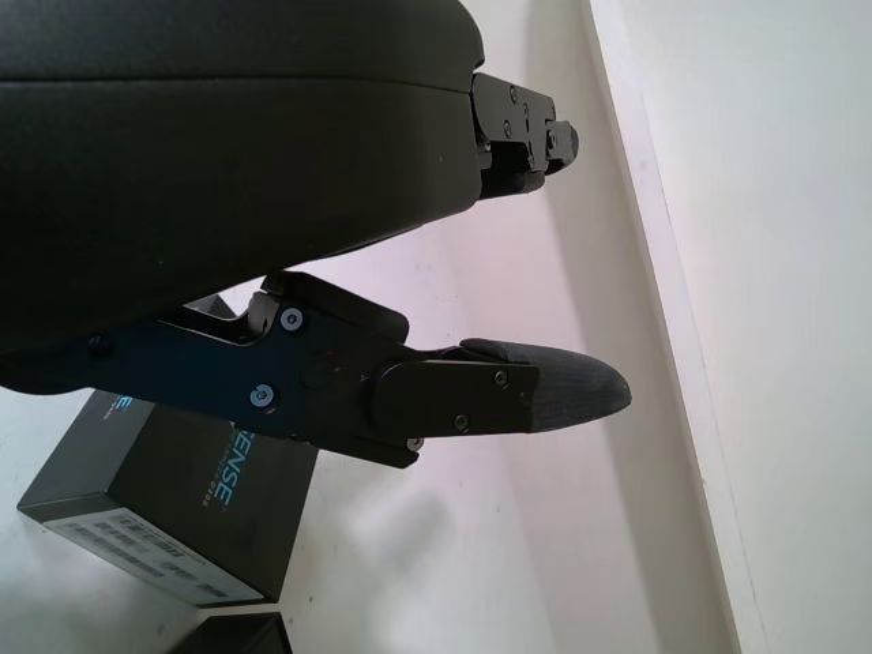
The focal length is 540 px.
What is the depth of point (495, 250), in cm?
50.8
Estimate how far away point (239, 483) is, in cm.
18.2
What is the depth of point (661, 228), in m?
0.44
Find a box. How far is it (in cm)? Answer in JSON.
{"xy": [188, 500], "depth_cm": 16.2}
